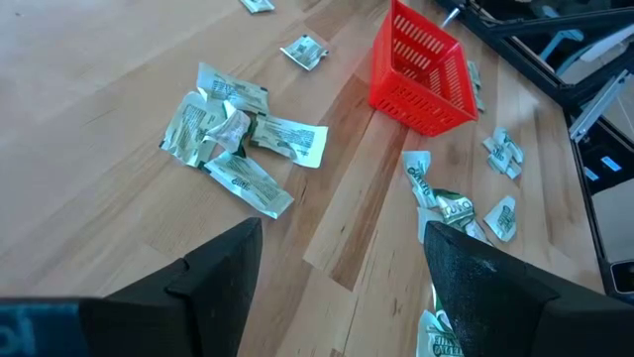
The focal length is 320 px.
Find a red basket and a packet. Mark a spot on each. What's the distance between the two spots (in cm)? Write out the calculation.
Red basket: at (421, 92), depth ≈ 31.5 cm
Packet: at (236, 172), depth ≈ 22.8 cm
Gap across the image ≈ 17.9 cm
Depth gap = 31.5 - 22.8 = 8.7 cm
Straight-line distance = √(gap across the image² + depth gap²) = √(17.9² + 8.7²) = 19.9 cm
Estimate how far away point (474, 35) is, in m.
0.632
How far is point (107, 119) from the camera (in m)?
0.208
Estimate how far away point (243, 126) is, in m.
0.246
